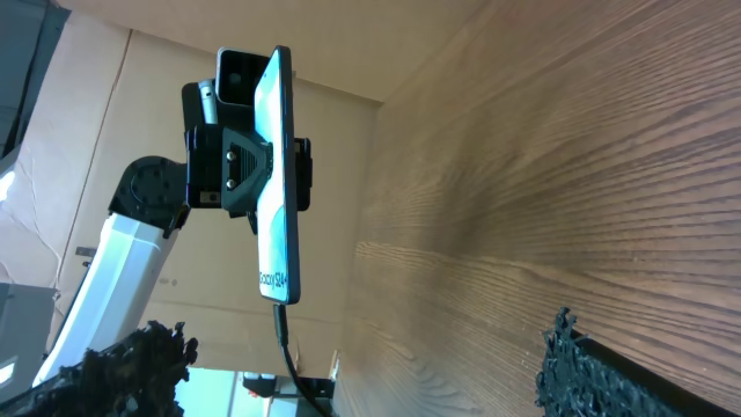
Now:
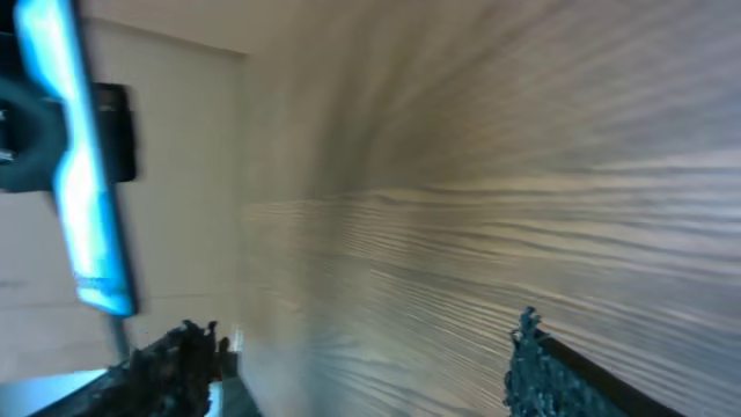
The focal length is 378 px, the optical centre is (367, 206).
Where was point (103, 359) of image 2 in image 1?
[223, 361]
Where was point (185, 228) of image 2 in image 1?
[306, 255]
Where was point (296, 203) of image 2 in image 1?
[420, 252]
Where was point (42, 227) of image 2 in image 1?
[198, 239]
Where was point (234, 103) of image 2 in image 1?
[362, 146]
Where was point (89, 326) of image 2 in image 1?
[218, 329]
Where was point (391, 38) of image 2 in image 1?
[547, 116]
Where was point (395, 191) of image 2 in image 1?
[538, 265]
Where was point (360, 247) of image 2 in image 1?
[490, 311]
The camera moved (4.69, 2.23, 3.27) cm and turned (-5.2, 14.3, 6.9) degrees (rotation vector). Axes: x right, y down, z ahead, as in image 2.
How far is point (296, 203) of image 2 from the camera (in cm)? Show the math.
Same point in image 1: (420, 252)
Lens distortion: small
With the camera's turn undone = (420, 252) rotated by (5.2, -14.3, -6.9) degrees = (328, 216)
Shift in x = 328 − 296 = 32 px
Pixels from centre = 328 − 367 = -39 px
Depth = (focal length × move right − pixels from centre × move ahead) ÷ shift = (378 × 4.69 − (-39) × 3.27) ÷ 32 = (1772.82 − (-127.53)) ÷ 32 = 1900.35 ÷ 32 = 59.4 cm
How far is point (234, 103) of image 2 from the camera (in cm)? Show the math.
Same point in image 1: (362, 146)
Lens distortion: small
With the camera's turn undone = (362, 146) rotated by (5.2, -14.3, -6.9) degrees = (255, 114)
Shift in x = 255 − 234 = 21 px
Pixels from centre = 255 − 367 = -112 px
Depth = (focal length × move right − pixels from centre × move ahead) ÷ shift = (378 × 4.69 − (-112) × 3.27) ÷ 21 = (1772.82 − (-366.24)) ÷ 21 = 2139.06 ÷ 21 = 101.9 cm
